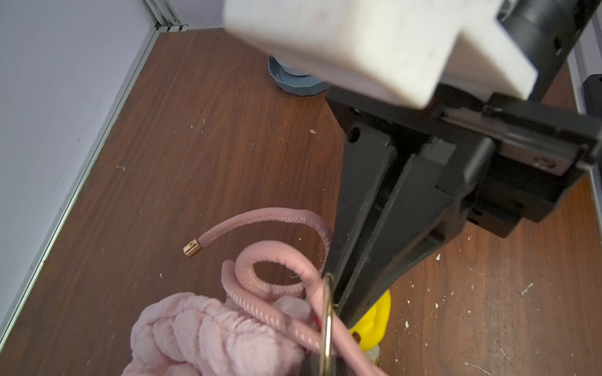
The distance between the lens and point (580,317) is 219 mm.
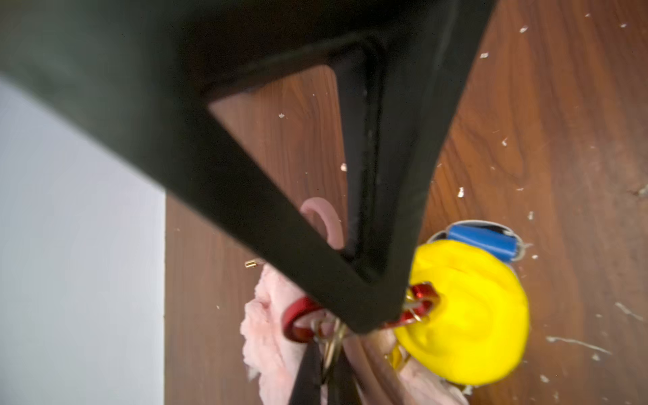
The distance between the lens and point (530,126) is 150 mm.
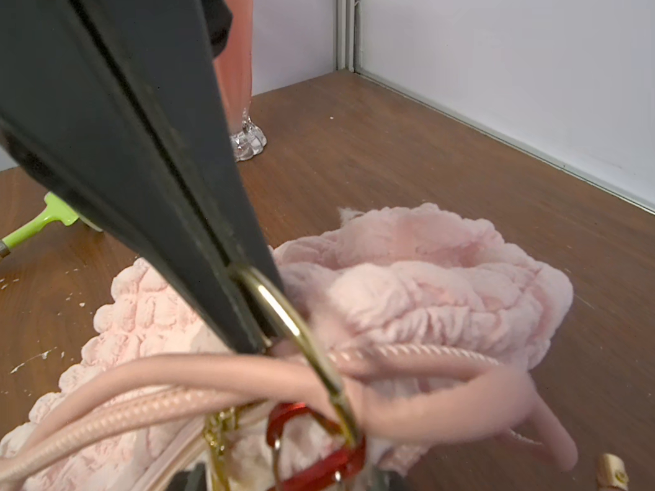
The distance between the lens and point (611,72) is 487 mm.
